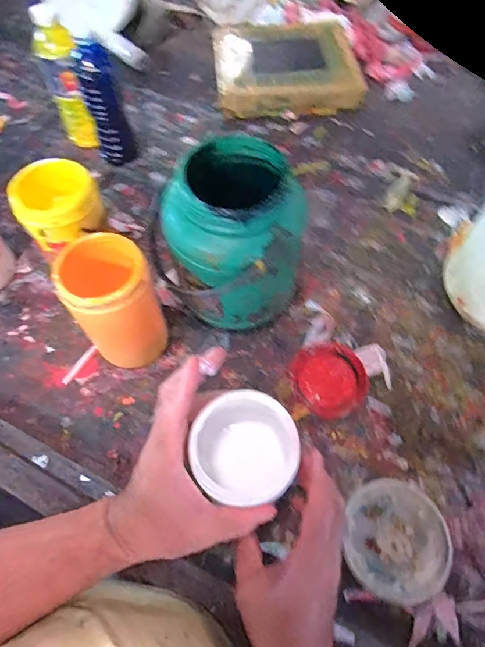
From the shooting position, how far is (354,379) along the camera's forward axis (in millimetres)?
541

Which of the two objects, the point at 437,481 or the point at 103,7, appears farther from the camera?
the point at 103,7

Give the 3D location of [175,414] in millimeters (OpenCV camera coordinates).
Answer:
(-51, 70, 325)

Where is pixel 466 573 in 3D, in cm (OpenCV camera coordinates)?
(23.4, 26.1, 44.3)

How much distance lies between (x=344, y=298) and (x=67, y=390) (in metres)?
0.40

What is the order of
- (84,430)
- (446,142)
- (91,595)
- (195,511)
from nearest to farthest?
(195,511) → (91,595) → (84,430) → (446,142)

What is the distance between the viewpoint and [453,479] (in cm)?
48.8

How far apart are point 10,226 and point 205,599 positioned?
59.7 centimetres

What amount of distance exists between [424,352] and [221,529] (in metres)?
0.36

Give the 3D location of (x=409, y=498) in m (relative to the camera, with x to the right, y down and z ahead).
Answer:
(0.188, 0.198, 0.479)

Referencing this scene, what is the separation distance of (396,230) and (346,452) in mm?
356

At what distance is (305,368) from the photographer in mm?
554

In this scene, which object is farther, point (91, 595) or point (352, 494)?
point (352, 494)

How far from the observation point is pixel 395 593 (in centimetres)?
43.2

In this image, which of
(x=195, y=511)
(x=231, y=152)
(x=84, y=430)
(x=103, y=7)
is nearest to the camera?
(x=195, y=511)

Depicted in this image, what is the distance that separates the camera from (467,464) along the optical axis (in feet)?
1.62

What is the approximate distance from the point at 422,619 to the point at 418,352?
29.9 cm

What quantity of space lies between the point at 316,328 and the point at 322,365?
0.177 feet

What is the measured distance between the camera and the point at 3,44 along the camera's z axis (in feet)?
2.68

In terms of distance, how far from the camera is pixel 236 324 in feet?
1.82

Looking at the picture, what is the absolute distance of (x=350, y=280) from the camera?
61.6 cm

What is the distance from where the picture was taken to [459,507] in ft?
1.56

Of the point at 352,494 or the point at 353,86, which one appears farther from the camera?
the point at 353,86
